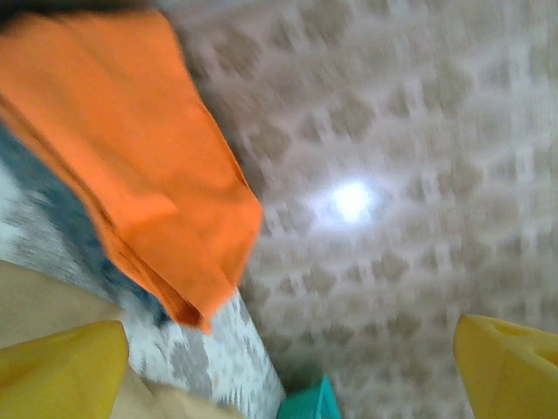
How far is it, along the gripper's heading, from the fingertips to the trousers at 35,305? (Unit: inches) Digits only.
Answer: 5.4
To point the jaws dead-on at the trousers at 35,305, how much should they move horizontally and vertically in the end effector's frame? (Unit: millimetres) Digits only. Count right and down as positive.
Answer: (-198, 112)
